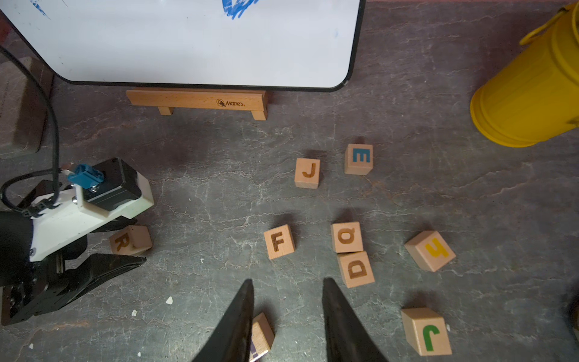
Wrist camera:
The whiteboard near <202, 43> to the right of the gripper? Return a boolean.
false

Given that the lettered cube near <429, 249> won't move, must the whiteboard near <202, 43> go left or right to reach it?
right

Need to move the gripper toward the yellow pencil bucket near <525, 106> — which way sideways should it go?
right

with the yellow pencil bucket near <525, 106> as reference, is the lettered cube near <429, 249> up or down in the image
down

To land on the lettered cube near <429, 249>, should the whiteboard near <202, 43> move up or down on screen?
down

